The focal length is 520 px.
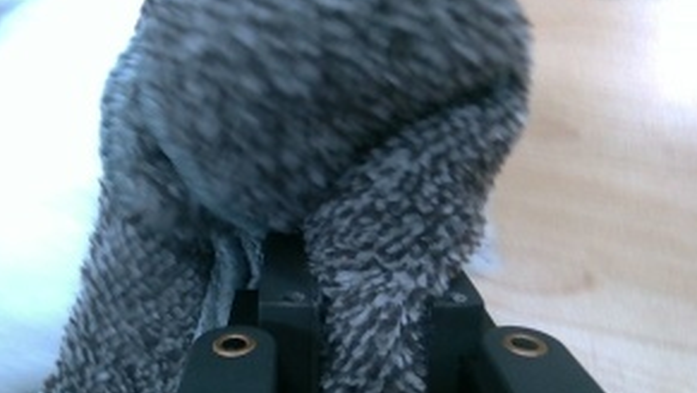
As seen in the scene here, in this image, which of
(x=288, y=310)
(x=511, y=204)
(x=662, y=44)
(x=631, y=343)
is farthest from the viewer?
(x=662, y=44)

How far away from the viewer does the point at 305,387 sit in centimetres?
7.5

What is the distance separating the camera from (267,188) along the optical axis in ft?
0.282

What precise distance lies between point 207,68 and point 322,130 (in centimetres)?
2.0

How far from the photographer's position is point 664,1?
24.1 centimetres

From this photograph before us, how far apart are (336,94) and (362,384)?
0.043 m

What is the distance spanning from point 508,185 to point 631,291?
55mm

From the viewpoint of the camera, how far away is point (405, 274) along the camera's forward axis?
0.081 m

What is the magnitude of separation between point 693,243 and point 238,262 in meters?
0.159

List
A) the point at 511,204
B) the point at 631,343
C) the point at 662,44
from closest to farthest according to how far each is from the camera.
the point at 631,343
the point at 511,204
the point at 662,44

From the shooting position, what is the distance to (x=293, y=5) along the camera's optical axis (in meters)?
0.077

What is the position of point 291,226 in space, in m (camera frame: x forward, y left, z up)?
(0.090, 0.010, -0.005)

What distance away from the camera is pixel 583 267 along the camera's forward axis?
0.182 m

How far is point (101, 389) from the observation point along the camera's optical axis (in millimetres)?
87

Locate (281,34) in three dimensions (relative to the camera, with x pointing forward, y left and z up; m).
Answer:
(0.077, 0.010, 0.023)

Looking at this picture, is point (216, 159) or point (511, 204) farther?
point (511, 204)

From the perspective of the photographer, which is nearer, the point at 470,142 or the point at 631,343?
the point at 470,142

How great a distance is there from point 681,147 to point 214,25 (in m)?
0.187

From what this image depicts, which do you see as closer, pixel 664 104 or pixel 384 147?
pixel 384 147

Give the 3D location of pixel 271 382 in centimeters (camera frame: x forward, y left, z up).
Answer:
(6.2, 1.0, -2.3)

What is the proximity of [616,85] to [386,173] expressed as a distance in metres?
0.176

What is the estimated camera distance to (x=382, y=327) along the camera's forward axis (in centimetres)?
7.8

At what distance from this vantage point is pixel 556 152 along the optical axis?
0.209 metres
